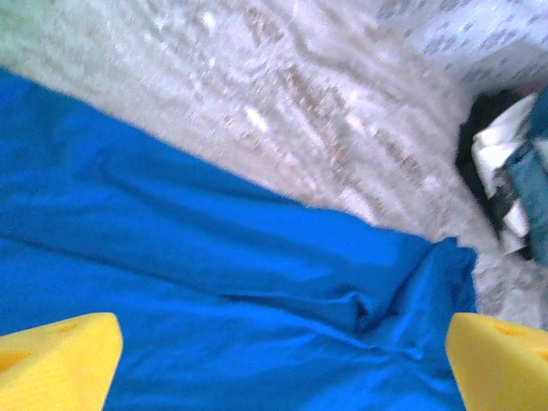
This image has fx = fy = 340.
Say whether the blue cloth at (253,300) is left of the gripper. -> yep
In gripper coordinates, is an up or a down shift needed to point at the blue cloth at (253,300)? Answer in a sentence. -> You'd move down.
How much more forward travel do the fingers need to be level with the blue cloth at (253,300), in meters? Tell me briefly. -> 0.176m ahead.
